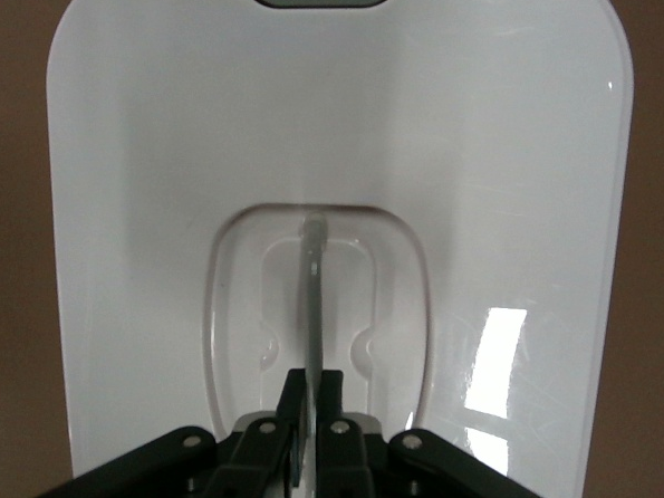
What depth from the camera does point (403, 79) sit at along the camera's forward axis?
0.516 feet

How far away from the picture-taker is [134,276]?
0.182 metres

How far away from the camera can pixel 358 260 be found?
174mm

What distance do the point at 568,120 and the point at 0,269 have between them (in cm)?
39.7

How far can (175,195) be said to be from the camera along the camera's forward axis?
0.175 meters

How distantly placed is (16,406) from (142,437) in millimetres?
250

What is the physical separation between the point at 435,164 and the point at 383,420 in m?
0.109

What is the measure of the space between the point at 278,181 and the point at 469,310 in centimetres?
9.2

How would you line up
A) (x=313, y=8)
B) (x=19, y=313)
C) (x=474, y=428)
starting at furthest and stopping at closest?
(x=19, y=313) → (x=474, y=428) → (x=313, y=8)

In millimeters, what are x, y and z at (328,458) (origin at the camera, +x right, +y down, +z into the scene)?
(-1, 49, 101)

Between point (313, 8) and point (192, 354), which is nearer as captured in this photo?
point (313, 8)

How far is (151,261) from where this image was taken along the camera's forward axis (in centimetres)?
18.0

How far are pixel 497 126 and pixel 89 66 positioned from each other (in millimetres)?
156

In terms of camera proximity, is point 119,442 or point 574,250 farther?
point 119,442

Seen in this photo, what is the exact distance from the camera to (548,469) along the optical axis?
183mm

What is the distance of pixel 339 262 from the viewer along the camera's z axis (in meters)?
0.174

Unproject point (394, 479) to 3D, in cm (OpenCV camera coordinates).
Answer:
(1.6, 5.8, 10.8)

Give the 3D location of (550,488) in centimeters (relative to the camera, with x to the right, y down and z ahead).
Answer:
(9.5, 10.4, 18.4)

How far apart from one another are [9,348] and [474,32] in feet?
1.326

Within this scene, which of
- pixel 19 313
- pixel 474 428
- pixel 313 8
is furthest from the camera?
pixel 19 313

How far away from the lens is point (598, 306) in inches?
6.64

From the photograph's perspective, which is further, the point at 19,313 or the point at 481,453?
the point at 19,313

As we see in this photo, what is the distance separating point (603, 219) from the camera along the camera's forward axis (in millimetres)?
161
